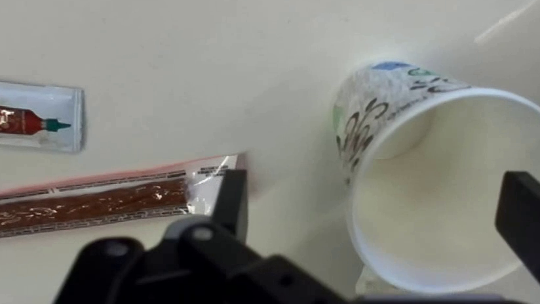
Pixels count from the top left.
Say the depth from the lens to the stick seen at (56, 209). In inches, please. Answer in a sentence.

The distance from the camera to the stick seen at (56, 209) is 11.3 inches.

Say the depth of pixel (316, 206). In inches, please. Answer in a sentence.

The distance from the camera to pixel (316, 206) is 12.2 inches.

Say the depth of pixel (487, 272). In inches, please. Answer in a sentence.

The distance from the camera to pixel (487, 272) is 9.0 inches.

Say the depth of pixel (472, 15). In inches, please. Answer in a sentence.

The distance from the camera to pixel (472, 15) is 10.5 inches.

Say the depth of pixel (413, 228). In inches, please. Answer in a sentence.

The distance from the camera to pixel (413, 228) is 10.6 inches.

